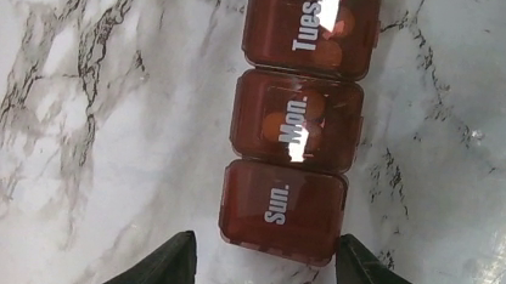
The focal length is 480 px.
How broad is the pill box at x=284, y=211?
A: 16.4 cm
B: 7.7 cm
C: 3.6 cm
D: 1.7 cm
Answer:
C: 3.6 cm
